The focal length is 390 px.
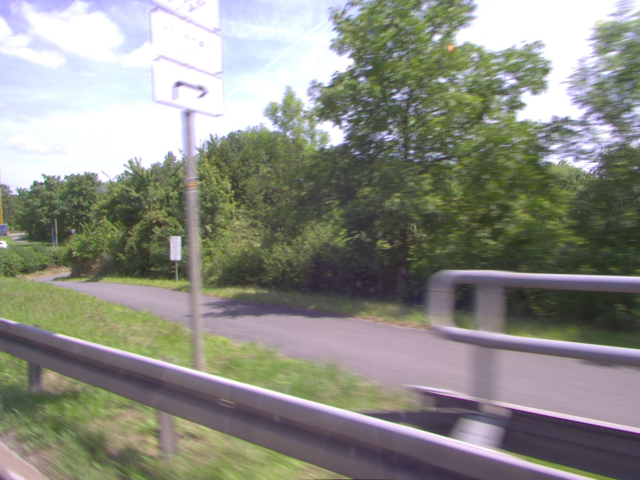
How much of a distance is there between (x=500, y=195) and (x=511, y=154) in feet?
2.87

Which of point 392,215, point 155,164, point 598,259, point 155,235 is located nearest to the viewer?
point 598,259

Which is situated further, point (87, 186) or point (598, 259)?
point (87, 186)

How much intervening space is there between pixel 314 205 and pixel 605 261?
5.65 m

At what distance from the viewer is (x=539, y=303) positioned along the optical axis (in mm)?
7445

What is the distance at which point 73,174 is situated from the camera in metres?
80.3

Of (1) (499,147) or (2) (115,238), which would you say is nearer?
(1) (499,147)

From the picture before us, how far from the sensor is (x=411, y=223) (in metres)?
7.36

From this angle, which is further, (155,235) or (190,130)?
(155,235)

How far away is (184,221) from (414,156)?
535 inches

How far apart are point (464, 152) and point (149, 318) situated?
6321 mm

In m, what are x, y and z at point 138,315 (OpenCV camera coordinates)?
(-3.47, 1.39, 7.77)

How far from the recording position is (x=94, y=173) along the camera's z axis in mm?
76120

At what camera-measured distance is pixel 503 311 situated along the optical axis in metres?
7.03

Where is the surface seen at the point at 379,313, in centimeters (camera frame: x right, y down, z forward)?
(109, 130, 714)

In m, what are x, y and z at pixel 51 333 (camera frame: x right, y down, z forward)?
(-4.17, 1.40, 6.41)

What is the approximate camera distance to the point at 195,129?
323 cm

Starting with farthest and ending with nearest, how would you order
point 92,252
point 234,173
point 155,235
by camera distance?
point 234,173 → point 92,252 → point 155,235

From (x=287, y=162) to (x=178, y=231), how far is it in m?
7.95

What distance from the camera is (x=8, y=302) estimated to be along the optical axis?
31.3 ft

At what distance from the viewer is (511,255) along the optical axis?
6.87 meters

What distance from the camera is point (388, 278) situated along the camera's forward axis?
33.5 ft

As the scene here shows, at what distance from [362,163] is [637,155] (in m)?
4.49
